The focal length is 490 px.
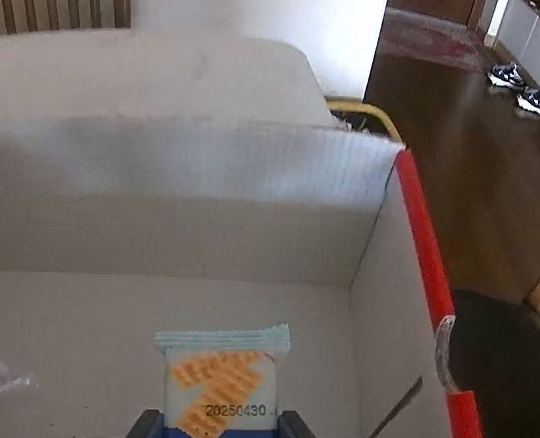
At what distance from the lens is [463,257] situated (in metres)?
1.380

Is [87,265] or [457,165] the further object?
[457,165]

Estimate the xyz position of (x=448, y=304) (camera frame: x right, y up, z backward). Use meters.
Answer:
(0.062, -0.028, -0.161)

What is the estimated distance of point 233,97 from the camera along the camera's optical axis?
426 mm

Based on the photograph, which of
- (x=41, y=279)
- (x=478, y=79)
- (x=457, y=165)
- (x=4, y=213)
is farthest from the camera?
(x=478, y=79)

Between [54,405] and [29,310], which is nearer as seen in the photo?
[54,405]

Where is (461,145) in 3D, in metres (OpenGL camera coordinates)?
(0.736, 0.304, -1.787)

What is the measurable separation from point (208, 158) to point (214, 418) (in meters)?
0.126

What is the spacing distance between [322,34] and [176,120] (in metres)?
1.071

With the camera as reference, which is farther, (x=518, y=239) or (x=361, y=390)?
(x=518, y=239)

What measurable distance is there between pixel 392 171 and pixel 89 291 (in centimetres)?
17.8

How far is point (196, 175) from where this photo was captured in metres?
0.233

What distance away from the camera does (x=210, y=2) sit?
110.3 centimetres

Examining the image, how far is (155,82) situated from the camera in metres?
0.434

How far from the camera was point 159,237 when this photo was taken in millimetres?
260

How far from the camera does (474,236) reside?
145.1 cm

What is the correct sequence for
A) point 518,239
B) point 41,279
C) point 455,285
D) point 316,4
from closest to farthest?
1. point 41,279
2. point 316,4
3. point 455,285
4. point 518,239

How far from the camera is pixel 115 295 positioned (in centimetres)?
26.7

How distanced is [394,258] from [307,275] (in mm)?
76

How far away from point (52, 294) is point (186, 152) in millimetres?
120

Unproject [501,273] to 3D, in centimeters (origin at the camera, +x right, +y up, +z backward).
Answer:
(70.0, -13.6, -135.9)

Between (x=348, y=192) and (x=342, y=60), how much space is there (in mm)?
1083

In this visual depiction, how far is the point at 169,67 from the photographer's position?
1.496 feet
